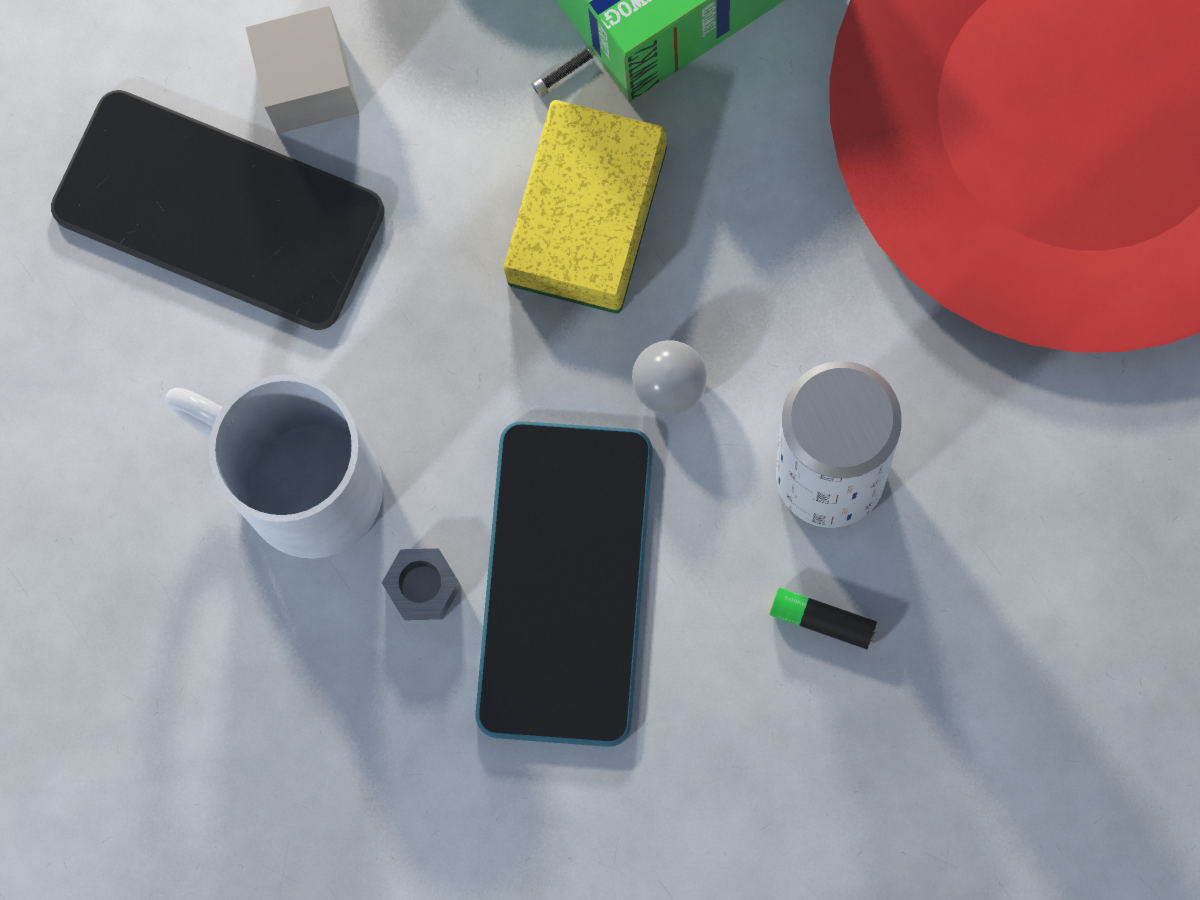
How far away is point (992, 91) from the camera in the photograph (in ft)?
4.741

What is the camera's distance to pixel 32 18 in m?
1.477

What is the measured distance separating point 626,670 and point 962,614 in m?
0.164

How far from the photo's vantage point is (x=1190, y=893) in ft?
4.482

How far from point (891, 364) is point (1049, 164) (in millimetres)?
128

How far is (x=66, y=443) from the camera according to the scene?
1431mm

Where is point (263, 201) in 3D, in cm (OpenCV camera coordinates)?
(-16.7, -12.3, 144.4)

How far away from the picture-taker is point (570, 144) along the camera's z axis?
1.420 m

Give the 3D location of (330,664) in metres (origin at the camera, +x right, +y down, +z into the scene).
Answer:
(-0.130, 0.104, 1.404)

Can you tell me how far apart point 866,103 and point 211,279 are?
1.100ft

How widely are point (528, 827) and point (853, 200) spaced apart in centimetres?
34.3

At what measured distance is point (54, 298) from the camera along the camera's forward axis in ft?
4.746

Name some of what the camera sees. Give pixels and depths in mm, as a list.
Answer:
- battery (823,618): 1385 mm
- can (836,443): 1280 mm

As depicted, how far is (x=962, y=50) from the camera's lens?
1.450 m

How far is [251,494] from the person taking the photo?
1.418 metres
